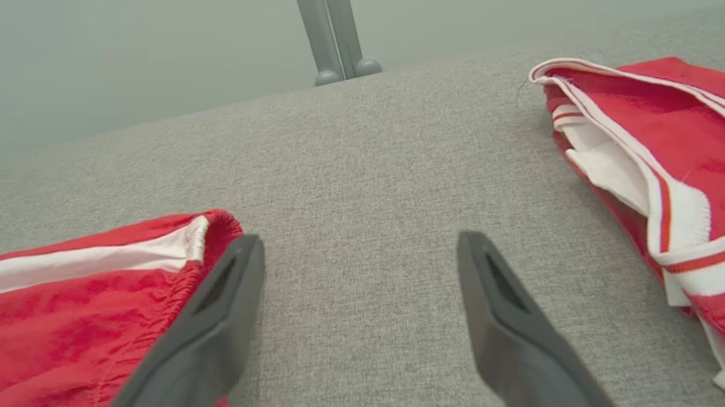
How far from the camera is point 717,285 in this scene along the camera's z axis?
155 millimetres

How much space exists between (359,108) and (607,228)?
0.633ft

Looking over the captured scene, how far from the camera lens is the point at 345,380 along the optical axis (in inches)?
7.33

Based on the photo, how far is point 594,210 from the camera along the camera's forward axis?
8.86 inches

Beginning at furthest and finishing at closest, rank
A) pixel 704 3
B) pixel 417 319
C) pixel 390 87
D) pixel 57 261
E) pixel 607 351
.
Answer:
pixel 704 3, pixel 390 87, pixel 57 261, pixel 417 319, pixel 607 351

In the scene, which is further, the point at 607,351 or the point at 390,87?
the point at 390,87

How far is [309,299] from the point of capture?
0.217 meters

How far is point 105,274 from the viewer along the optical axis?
0.703 ft

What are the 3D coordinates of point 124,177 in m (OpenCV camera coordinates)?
(-0.172, -0.018, 0.343)

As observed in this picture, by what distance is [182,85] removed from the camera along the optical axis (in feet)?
2.378

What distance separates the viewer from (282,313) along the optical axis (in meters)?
0.214

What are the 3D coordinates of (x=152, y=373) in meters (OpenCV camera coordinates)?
(-0.032, 0.026, 0.072)

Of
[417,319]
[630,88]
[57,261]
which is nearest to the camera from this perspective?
[417,319]

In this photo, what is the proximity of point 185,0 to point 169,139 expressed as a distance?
0.359 metres

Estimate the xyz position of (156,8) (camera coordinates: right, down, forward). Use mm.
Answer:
(-282, -268, 654)

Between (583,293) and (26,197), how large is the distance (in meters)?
0.383

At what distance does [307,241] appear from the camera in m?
0.245

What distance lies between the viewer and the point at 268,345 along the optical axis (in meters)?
0.204

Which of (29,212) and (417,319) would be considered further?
(29,212)

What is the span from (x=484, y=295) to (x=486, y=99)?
25.5 centimetres

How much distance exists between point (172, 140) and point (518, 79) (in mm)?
263

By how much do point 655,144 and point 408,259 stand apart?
0.120 meters

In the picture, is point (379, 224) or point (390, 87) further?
point (390, 87)
